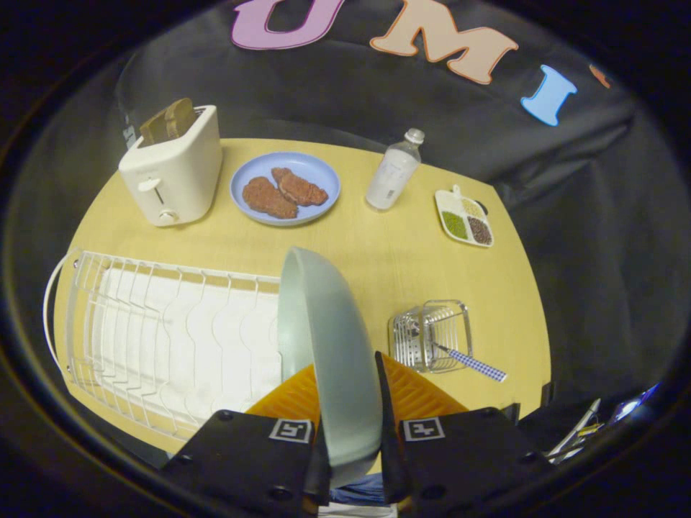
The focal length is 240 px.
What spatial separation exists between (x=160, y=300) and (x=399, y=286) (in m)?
0.382

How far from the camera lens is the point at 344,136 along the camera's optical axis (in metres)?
0.678

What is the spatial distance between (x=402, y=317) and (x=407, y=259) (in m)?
0.149

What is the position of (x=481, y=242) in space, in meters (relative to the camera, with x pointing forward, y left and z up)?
(0.489, -0.320, 0.047)

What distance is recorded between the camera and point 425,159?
0.706 meters

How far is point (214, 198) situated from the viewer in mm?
395

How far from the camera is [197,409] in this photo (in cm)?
19.3

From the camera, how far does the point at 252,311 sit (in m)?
0.295

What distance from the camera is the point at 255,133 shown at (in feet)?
2.160

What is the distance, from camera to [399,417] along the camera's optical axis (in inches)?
2.73

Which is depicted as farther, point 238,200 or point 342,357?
point 238,200

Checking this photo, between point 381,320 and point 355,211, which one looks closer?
point 381,320

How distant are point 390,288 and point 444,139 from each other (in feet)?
1.992

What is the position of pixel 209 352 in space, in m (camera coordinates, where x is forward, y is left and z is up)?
(0.246, 0.179, -0.135)

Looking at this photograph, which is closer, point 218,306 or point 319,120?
point 218,306

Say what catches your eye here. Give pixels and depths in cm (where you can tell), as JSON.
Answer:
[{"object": "small wire basket", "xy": [430, 334]}, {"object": "white toaster", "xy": [175, 173], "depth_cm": 24.7}, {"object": "white wire dish rack", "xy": [166, 337]}, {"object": "spoon", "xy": [469, 362]}, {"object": "clear bottle", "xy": [393, 171]}, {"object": "table", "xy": [383, 266], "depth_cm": 39.9}]

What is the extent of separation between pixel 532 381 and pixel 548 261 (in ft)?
2.215

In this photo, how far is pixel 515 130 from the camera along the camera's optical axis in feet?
1.611
